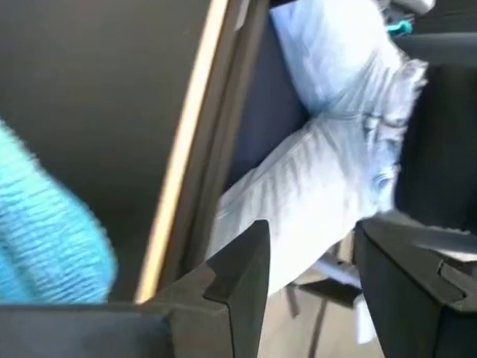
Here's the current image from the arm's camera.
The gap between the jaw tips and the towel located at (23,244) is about 8.0 cm.
